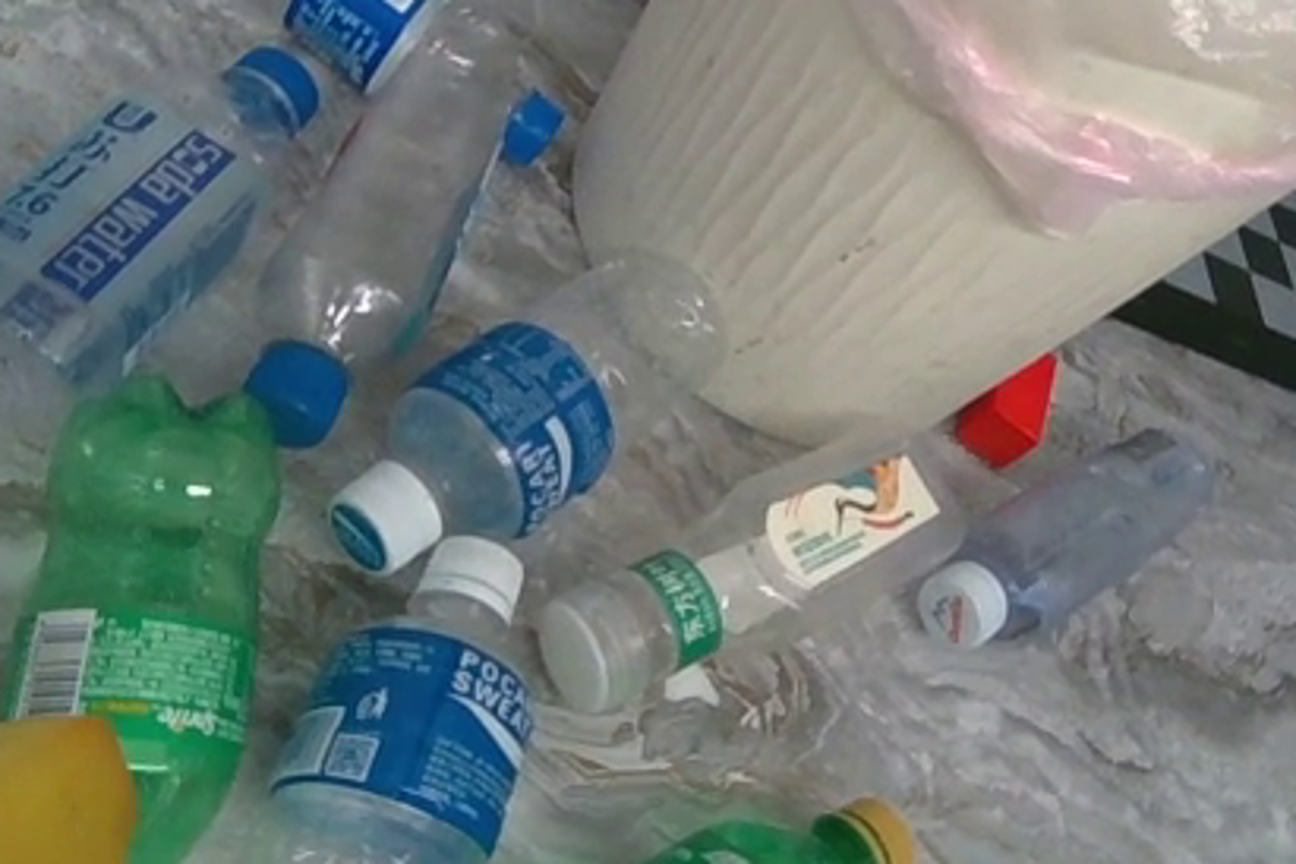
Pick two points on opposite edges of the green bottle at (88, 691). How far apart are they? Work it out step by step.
True span ≈ 6.0 cm
Edge pixels: (2, 677), (247, 719)
Span in pixels = √((247 − 2)² + (719 − 677)²) = 249 px
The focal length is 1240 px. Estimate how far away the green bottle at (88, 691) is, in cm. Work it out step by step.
Depth = focal length × true span ÷ span in pixels = 1240 × 6.0 ÷ 249 = 29.9 cm
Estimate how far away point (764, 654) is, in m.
0.468
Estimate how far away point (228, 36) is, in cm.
50.1
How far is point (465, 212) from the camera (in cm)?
44.7
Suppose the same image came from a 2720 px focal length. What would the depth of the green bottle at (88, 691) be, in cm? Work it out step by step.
Depth = focal length × true span ÷ span in pixels = 2720 × 6.0 ÷ 249 = 65.5 cm
